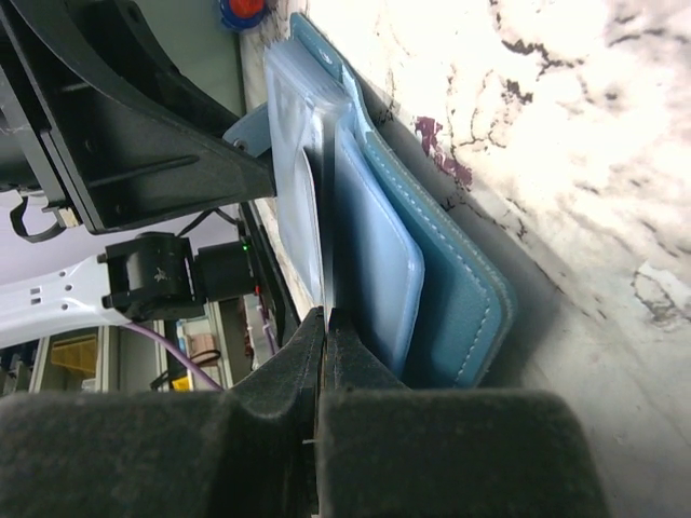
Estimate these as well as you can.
Depth reading at the spot at pixel (456, 239)? Round it.

Approx. 9 centimetres.

The spot at pixel (334, 207) — depth? Round it.

Approx. 14 centimetres.

Along the optical axis, what's the offset from the spot at pixel (349, 37) to the spot at pixel (143, 63)? Round it.

Approx. 8 centimetres.

What's the range from the camera to the spot at pixel (31, 284)? Round it.

Approx. 40 centimetres.

distance from the spot at pixel (428, 378) to the spot at pixel (456, 239)? Round it.

Approx. 4 centimetres.

